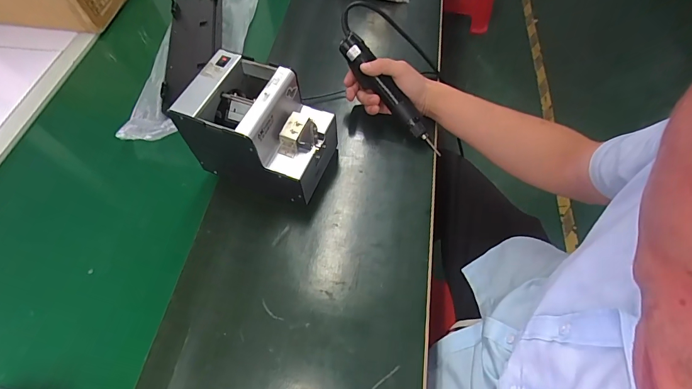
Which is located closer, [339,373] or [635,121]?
[339,373]

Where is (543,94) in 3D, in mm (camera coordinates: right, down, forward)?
(861, -437, 1570)

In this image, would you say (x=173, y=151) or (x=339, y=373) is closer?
(x=339, y=373)

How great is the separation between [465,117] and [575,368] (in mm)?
376

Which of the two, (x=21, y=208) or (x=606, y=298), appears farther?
(x=21, y=208)

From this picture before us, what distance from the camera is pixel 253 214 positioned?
54.7 centimetres

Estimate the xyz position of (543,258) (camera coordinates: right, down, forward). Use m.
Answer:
(0.330, 0.106, 0.601)

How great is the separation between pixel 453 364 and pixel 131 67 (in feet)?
3.07

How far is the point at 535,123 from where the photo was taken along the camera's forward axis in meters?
0.53

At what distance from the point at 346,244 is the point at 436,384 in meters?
0.25

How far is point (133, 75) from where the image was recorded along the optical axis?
87.0 cm

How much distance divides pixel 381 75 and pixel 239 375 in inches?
18.13

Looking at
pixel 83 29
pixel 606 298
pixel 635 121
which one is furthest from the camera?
pixel 635 121

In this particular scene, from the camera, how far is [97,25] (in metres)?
0.77

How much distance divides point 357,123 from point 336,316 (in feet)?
1.14

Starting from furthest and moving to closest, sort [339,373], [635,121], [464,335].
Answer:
[635,121], [464,335], [339,373]

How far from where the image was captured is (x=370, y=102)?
1.898ft

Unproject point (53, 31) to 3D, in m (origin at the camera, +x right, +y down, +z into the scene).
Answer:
(-0.621, -0.346, 0.765)

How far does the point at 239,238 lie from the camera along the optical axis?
0.52 meters

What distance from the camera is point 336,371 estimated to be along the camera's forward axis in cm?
43.4

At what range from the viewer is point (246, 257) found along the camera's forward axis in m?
0.51

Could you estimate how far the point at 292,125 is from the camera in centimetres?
49.0

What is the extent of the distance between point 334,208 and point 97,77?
65.8 cm
